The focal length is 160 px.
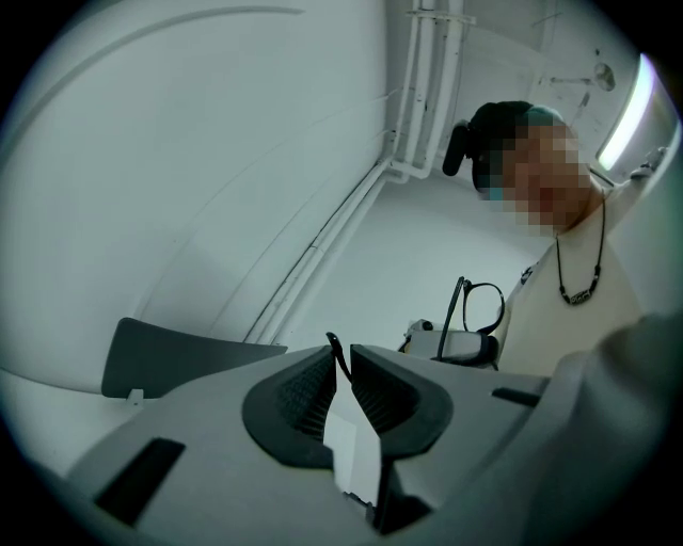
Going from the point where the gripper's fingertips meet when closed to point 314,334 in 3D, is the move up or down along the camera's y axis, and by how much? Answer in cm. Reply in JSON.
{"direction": "down", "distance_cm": 33.7}

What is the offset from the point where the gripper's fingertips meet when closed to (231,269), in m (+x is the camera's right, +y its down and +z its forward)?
(-0.393, -0.054, 0.384)

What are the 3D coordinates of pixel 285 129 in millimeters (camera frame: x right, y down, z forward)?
(-199, -494, 443)

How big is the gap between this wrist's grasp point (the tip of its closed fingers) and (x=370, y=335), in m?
0.878

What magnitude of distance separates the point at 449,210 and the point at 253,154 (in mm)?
1619

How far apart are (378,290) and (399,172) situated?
48.89 inches

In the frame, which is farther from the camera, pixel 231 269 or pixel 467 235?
pixel 467 235

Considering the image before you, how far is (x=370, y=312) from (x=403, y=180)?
1.361 m

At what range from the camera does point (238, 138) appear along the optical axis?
1.074ft

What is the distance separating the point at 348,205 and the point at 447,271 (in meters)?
0.858

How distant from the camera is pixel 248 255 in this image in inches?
21.51

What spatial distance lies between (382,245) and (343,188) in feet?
1.651

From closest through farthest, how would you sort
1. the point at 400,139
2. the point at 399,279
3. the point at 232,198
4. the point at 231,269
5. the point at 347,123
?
the point at 232,198 → the point at 231,269 → the point at 347,123 → the point at 399,279 → the point at 400,139

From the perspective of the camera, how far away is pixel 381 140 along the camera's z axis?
124.7 centimetres

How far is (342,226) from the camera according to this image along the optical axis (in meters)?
1.013

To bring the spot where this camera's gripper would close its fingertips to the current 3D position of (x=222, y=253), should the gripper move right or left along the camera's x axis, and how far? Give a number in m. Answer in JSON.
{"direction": "left", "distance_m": 0.390}

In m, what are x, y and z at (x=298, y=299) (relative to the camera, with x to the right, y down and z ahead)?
(-0.248, 0.169, 0.883)

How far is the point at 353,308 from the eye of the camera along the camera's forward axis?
3.215ft

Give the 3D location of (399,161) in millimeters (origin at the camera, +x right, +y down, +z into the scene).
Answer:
(566, -1063, 1359)

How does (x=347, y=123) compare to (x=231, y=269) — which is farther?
(x=347, y=123)

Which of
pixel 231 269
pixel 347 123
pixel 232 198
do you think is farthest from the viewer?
pixel 347 123

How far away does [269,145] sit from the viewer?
42.7 centimetres

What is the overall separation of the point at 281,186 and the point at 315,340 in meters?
0.825

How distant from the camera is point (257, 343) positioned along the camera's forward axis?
0.581 meters

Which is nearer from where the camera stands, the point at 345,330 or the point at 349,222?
the point at 345,330

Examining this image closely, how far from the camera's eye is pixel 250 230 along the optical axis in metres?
0.515

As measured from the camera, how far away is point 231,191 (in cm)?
39.0
